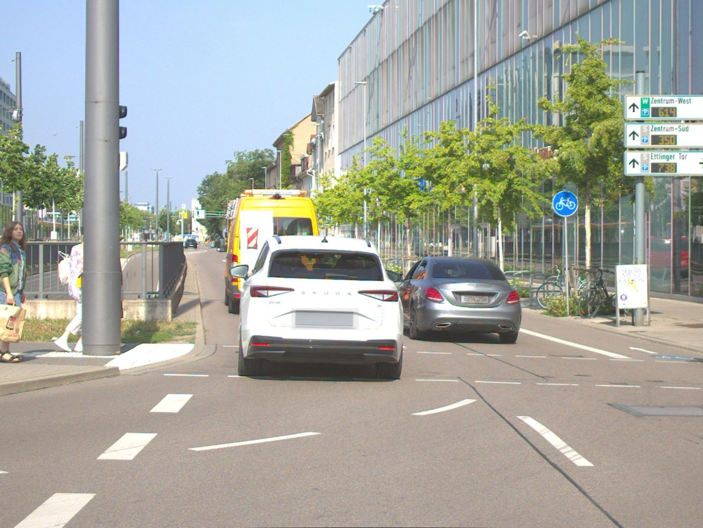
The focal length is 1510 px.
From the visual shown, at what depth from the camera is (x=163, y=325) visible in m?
24.3

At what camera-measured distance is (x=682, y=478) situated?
417 inches

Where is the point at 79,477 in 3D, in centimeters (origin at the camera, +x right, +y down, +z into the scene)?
(-183, 143, 1017)

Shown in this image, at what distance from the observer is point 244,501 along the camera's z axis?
30.6ft

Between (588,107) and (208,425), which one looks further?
(588,107)

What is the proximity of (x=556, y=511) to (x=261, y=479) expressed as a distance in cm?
216

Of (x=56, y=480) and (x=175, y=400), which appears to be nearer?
(x=56, y=480)

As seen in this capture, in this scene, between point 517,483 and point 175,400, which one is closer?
point 517,483

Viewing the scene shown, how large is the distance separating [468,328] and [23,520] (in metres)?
15.9

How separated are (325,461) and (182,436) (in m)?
1.71

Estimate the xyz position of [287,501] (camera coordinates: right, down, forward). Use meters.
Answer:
(-0.40, 1.45, 9.31)

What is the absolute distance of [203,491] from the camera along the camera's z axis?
9600mm

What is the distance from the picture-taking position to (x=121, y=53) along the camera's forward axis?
1900 cm

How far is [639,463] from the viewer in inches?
446

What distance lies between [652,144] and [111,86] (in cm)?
1473

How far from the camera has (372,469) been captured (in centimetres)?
1085

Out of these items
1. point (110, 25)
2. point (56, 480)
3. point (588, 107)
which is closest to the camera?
point (56, 480)

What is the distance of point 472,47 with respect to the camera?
73.0 meters

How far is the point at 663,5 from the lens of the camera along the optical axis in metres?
42.9

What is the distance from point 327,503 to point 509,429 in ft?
13.9

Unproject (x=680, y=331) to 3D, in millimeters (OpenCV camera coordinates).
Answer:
(6506, 1334, 29714)

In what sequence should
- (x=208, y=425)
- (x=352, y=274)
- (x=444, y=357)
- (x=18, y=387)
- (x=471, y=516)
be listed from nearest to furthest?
(x=471, y=516) → (x=208, y=425) → (x=18, y=387) → (x=352, y=274) → (x=444, y=357)

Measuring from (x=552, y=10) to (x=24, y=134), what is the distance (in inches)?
905
